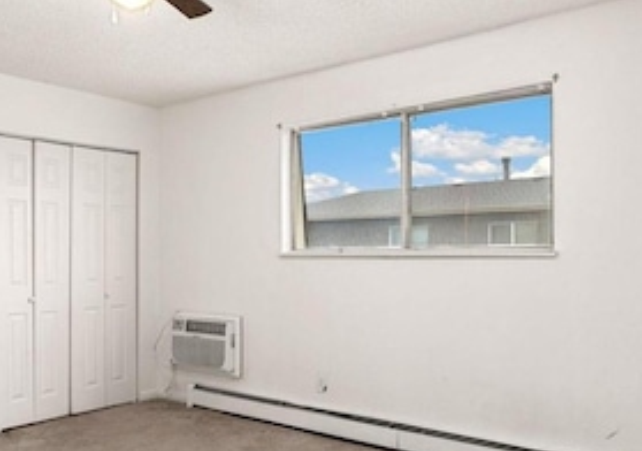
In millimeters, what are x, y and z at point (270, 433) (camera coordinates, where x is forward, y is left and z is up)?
(4545, 376, -1509)

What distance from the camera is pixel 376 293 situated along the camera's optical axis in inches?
178

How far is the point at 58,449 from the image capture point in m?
4.04

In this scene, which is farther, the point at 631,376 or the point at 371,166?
the point at 371,166

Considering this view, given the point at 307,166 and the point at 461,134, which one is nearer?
the point at 461,134

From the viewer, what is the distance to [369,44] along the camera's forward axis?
4.32m

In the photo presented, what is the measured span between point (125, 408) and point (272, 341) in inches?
56.8

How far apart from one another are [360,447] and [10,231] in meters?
2.98

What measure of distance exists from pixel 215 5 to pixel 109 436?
294 cm

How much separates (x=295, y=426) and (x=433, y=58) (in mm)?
2686

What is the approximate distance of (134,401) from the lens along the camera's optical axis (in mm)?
5497

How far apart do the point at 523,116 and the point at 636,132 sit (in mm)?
665

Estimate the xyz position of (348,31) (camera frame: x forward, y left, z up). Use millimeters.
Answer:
(4059, -136, 1127)

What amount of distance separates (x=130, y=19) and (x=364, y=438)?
2.99 meters

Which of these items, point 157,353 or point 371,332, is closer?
point 371,332

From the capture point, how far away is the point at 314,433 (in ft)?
15.0

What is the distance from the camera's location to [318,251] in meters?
4.81

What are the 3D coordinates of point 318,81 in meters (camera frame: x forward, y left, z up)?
(4.88, 0.05, 1.01)

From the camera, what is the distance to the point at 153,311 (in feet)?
18.7

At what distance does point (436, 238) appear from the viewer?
437 centimetres

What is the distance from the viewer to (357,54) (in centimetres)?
451

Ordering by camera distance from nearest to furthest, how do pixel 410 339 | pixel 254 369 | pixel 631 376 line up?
pixel 631 376
pixel 410 339
pixel 254 369

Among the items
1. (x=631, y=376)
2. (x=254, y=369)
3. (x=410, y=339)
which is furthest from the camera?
(x=254, y=369)
